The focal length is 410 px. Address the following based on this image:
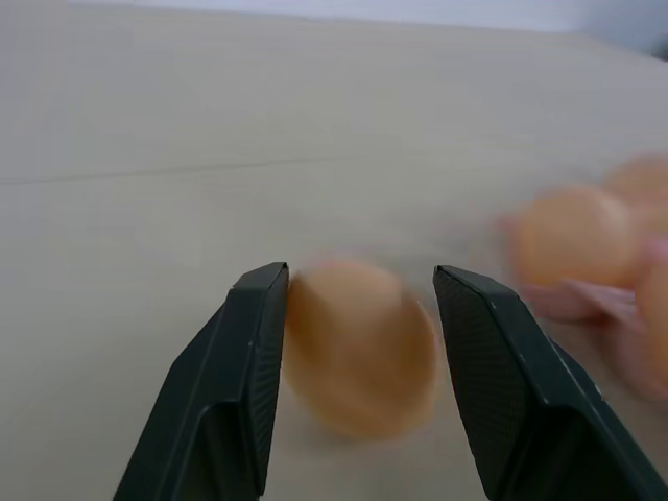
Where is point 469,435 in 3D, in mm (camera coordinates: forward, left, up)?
(78, -26, -35)

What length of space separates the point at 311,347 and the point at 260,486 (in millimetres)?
32

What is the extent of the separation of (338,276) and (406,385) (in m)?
0.029

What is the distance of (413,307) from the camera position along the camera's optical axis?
0.099 metres

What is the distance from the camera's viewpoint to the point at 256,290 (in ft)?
0.250

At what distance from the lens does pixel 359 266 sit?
0.102 meters

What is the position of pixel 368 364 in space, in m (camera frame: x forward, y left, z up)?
(0.091, -0.008, -0.025)

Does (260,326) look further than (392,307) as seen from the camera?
No

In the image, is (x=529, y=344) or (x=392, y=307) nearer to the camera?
(x=529, y=344)

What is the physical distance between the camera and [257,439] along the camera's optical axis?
6.5 centimetres

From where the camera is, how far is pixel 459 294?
0.084 m

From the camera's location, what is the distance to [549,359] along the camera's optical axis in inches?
2.48

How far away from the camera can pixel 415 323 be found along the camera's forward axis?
0.097 meters

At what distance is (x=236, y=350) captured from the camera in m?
0.065

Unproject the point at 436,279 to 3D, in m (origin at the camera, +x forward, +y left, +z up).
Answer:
(0.097, -0.024, -0.006)

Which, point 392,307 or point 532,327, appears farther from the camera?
point 392,307

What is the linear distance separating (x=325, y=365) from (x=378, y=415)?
0.051 feet

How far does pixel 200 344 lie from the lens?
0.067 m

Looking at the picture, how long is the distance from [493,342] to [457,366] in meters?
0.016
